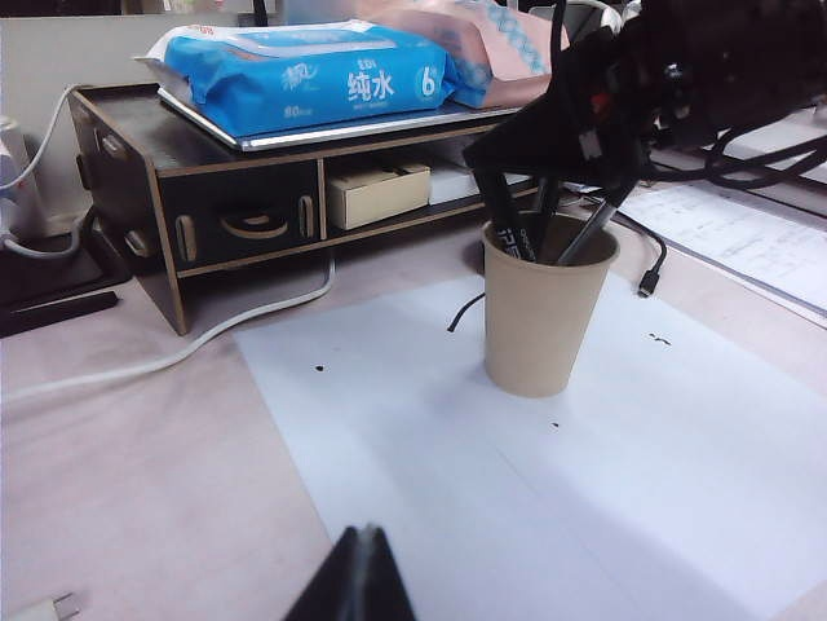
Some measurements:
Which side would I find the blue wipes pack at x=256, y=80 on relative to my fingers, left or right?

The answer is left.

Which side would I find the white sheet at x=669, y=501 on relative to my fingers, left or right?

The answer is right.

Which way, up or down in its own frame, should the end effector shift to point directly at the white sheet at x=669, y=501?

To aim directly at the white sheet at x=669, y=501, the end effector must shift, in its own frame, down.

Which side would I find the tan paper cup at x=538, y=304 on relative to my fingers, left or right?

The answer is right.

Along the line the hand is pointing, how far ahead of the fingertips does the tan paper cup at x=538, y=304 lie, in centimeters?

21.0 cm.

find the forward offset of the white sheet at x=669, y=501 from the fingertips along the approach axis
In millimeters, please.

Approx. 146 mm.

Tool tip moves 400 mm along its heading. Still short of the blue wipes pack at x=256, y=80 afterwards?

no

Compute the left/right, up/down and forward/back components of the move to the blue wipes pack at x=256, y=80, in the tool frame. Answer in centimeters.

Move the gripper 9.4 cm to the left, 3.0 cm up and 30.9 cm forward.

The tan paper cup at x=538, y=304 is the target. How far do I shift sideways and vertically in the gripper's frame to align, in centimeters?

The sideways and vertical offset from the gripper's axis to the tan paper cup at x=538, y=304 is 6.8 cm to the right and 6.8 cm down.

